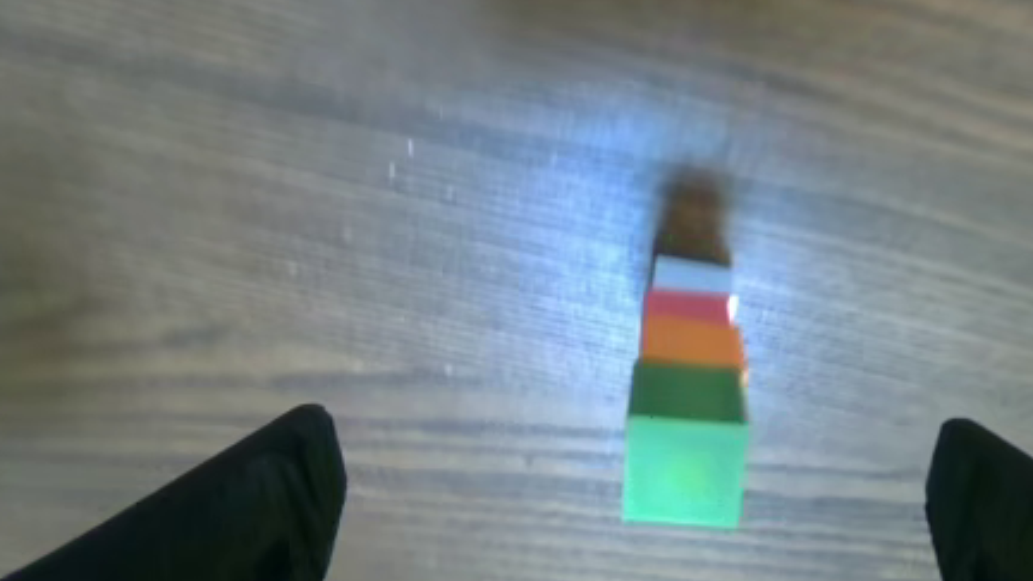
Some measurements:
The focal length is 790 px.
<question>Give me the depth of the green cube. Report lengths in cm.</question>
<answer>16.1 cm.</answer>
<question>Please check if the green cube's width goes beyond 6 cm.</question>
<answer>No.</answer>
